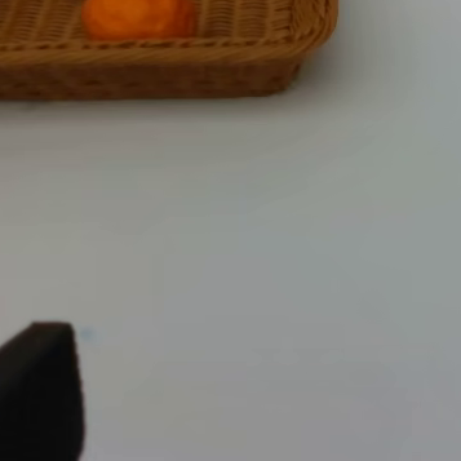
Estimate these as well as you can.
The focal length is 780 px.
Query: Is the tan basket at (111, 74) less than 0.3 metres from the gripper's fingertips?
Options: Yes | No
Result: No
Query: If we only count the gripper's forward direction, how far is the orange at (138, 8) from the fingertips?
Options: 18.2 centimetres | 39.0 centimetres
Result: 39.0 centimetres
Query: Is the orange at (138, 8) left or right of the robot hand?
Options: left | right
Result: left
